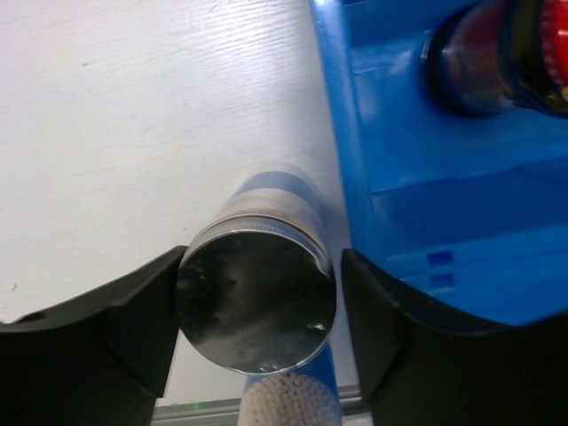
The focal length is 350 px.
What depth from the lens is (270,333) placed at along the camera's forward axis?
0.119m

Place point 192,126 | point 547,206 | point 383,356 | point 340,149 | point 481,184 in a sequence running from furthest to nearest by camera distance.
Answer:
1. point 192,126
2. point 481,184
3. point 547,206
4. point 340,149
5. point 383,356

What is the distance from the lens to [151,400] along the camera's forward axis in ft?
0.344

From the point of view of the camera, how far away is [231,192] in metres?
0.261

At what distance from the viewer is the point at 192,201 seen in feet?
0.870

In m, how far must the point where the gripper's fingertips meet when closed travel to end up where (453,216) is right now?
0.101

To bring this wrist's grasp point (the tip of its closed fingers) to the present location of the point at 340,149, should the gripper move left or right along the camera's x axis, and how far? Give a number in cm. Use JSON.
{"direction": "right", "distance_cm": 3.1}

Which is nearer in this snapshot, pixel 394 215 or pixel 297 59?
pixel 394 215

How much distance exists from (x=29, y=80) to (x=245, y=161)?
16.5 cm

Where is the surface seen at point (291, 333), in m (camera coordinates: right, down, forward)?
(0.005, 0.040, 0.119)

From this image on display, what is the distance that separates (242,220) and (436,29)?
188 millimetres

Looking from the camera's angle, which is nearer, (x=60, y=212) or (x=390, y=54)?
(x=390, y=54)

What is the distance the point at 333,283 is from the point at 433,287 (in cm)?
6.2

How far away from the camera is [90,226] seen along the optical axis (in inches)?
10.86

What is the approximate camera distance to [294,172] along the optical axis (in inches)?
10.03

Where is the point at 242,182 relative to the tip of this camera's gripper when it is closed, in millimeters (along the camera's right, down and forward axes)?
(-20, -42, 109)

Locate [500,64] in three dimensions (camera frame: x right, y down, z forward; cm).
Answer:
(8.7, -5.9, 13.5)

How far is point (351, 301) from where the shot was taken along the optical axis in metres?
0.124

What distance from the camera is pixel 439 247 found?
5.82 inches

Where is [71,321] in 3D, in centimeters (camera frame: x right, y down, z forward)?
(-4.2, 2.1, 7.0)

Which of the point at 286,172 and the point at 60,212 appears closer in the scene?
the point at 286,172

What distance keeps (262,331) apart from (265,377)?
96 mm

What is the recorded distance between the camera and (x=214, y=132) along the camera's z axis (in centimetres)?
25.0

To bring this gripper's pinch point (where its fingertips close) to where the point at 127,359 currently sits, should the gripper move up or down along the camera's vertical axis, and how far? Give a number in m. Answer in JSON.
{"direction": "down", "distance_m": 0.020}

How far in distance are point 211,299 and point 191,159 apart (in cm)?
16.1

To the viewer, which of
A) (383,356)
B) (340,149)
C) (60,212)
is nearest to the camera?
(383,356)

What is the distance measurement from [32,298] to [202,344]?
25.6 centimetres
